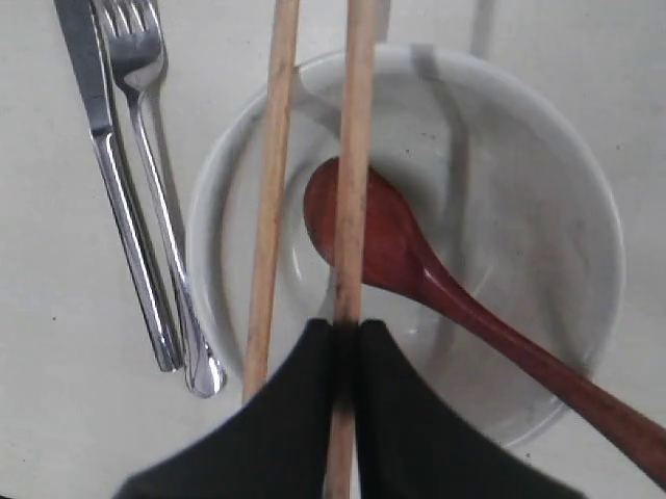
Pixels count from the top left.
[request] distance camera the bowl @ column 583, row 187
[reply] about 14.0 cm
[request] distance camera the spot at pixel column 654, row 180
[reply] about 17.8 cm
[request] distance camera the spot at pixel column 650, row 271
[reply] about 18.4 cm
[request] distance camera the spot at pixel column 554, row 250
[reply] about 16.3 cm
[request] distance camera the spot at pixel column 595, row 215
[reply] about 14.1 cm
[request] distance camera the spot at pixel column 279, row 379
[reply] about 8.8 cm
